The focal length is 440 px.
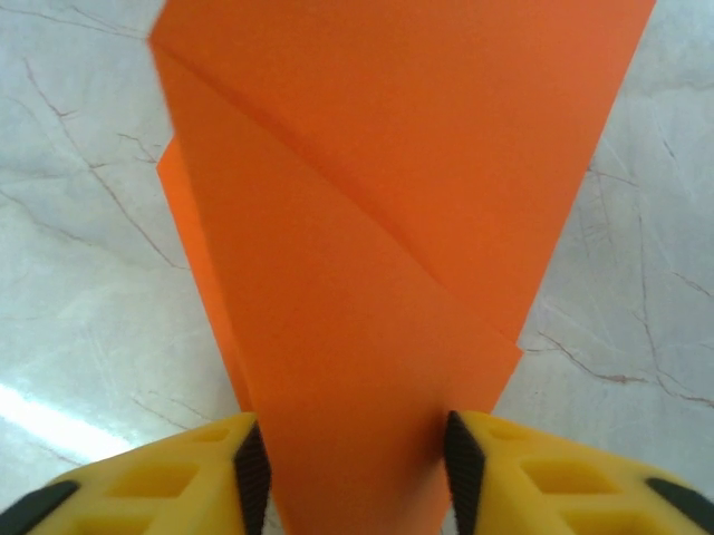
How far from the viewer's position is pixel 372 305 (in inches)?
3.63

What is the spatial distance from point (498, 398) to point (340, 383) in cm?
4.1

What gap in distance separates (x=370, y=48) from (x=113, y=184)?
0.069 metres

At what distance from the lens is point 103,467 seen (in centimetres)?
6.8

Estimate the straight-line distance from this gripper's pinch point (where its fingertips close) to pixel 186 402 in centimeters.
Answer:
4.0

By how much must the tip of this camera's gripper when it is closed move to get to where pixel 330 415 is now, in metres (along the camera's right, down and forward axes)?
(-0.006, -0.005, -0.004)

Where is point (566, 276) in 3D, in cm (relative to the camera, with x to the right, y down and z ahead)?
(5.4, 0.2, 10.9)

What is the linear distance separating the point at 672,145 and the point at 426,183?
0.069 m

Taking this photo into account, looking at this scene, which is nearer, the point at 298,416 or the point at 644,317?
the point at 298,416

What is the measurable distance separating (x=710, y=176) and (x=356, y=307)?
0.331 feet

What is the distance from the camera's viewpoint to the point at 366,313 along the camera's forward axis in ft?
0.301

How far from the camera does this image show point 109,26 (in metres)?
0.106

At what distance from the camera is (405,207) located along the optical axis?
0.330ft

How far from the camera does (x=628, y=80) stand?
4.50 inches

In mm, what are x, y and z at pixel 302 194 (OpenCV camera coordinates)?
(-10, -16, 92)

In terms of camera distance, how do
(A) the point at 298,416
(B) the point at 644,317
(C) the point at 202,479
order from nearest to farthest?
(C) the point at 202,479 → (A) the point at 298,416 → (B) the point at 644,317

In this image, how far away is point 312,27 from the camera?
103 mm

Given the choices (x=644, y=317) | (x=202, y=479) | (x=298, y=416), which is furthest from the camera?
(x=644, y=317)

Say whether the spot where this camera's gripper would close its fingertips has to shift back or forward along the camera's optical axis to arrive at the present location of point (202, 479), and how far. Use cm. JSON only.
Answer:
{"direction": "back", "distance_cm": 2.8}

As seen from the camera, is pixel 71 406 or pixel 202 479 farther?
pixel 71 406

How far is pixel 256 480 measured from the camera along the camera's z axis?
0.256 feet

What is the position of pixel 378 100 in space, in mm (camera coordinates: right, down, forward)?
(6, -39, 102)

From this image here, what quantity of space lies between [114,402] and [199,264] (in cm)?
3.7

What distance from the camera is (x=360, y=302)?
9.2 cm

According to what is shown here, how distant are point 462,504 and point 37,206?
112 millimetres

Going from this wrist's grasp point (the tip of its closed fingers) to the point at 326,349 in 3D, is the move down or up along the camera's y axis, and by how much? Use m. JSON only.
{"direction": "up", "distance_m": 0.019}
